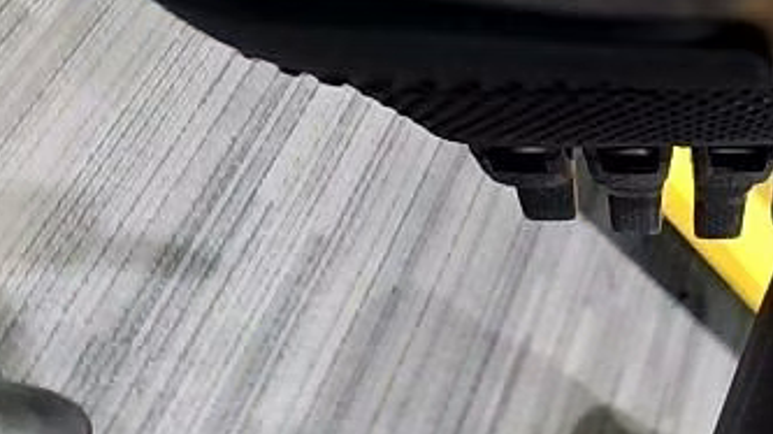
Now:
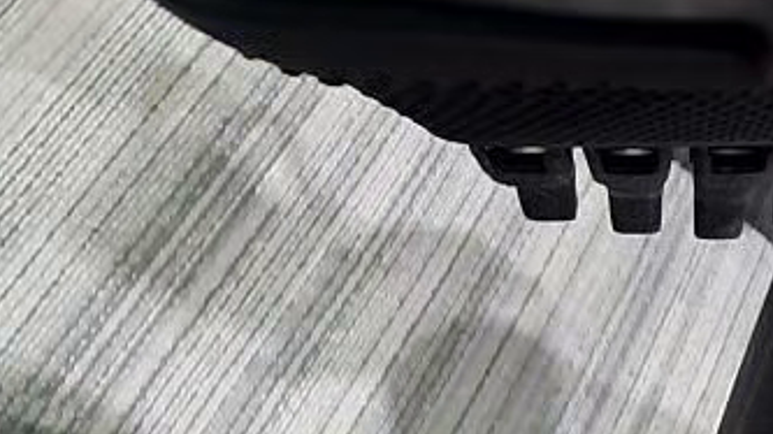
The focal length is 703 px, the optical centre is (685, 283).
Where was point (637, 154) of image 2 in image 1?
on the gripper
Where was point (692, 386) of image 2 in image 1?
[556, 330]
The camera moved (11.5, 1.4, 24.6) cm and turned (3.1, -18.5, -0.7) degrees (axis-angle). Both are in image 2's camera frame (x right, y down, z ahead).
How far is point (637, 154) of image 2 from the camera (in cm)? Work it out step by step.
In image 1: it moves with the camera, so can't triangulate
Depth by eye ≈ 12.0 cm
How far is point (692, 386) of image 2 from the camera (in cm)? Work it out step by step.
In image 1: (556, 330)
Lens distortion: small
Without the rotation = (556, 330) rotated by (-3.1, 18.5, 0.7) degrees = (784, 368)
Disparity in x = 784 - 692 = 92 px
Pixels from centre = 784 - 685 = 99 px
Depth = (focal length × move right - pixels from centre × move ahead) / disparity = (703 × 11.5 - 99 × 24.6) / 92 = (8084.5 - 2435.4) / 92 = 5649.1 / 92 = 61.4 cm
